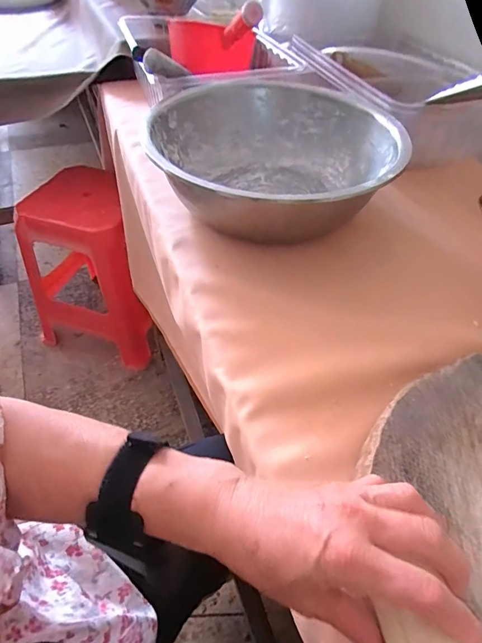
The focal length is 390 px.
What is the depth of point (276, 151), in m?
0.48
